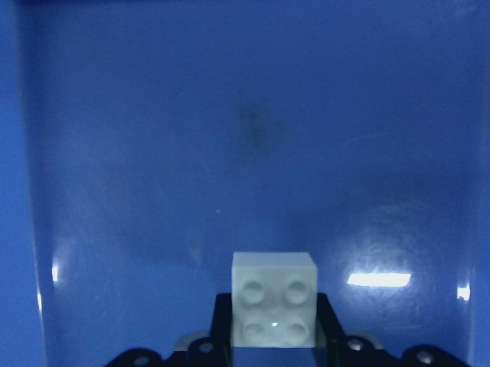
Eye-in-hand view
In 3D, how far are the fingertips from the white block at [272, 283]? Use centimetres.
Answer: 3.4
